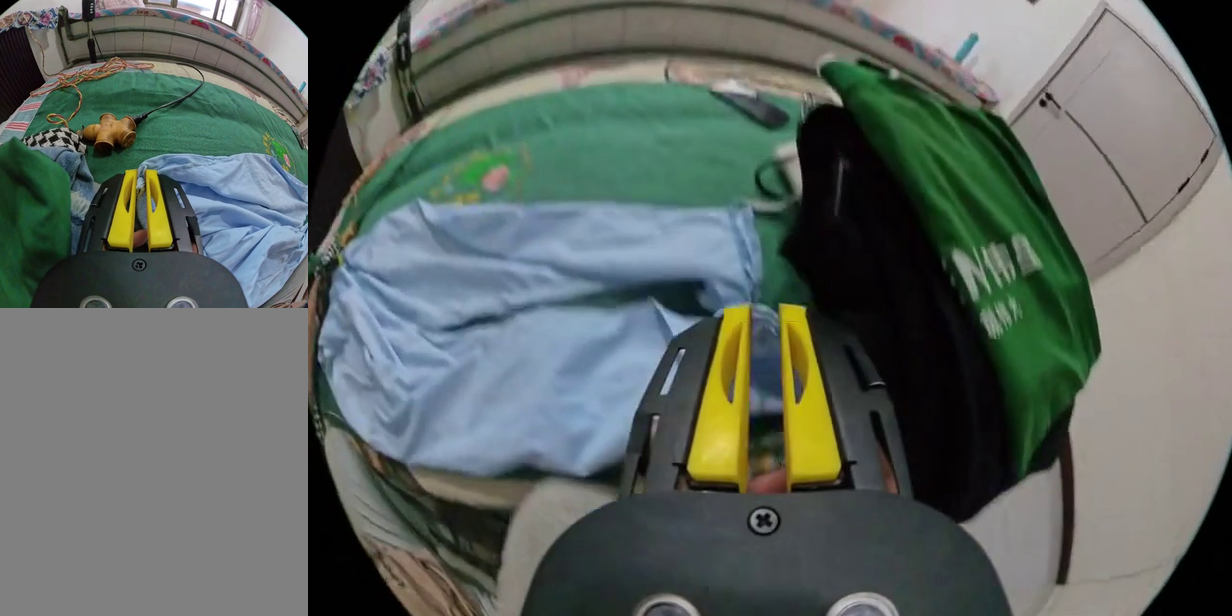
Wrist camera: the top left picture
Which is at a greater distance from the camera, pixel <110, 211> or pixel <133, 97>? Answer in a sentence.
That's pixel <133, 97>.
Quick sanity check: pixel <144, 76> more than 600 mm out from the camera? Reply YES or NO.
NO
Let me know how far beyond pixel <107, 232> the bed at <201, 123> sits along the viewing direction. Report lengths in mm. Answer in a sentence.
It's 279 mm farther away.
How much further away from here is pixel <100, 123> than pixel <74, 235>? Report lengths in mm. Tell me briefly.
185 mm more distance.
